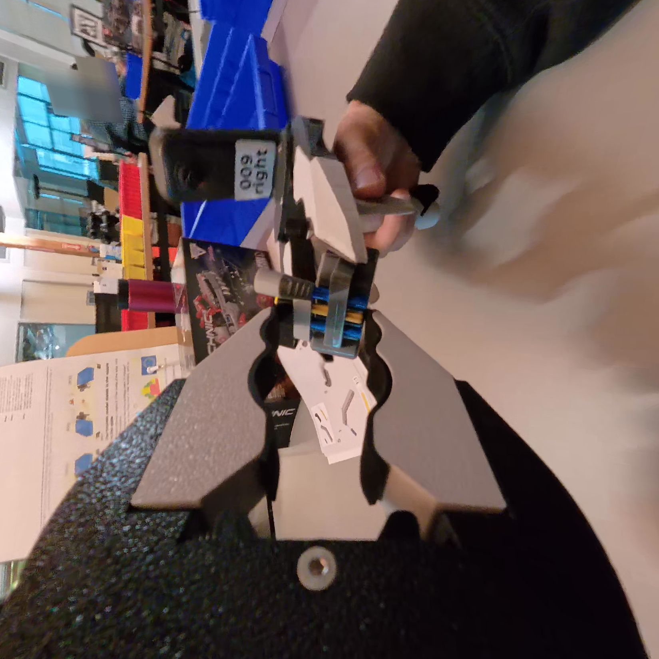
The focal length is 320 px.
What's the depth of the point at (427, 52) in this frame? 21 centimeters
is the point at (411, 559) more distant from the lens than the point at (401, 391) no
Given the point at (193, 376) and the point at (636, 473), return the one closer to the camera. the point at (193, 376)
Looking at this photo, what's the depth of the point at (338, 429)? 38 centimeters
Please estimate how far the point at (258, 386) lies from the point at (427, 52). 23 centimeters
what depth is the point at (258, 386) at 10 centimeters
The point at (636, 473) to the point at (338, 429), how far? 26 centimeters
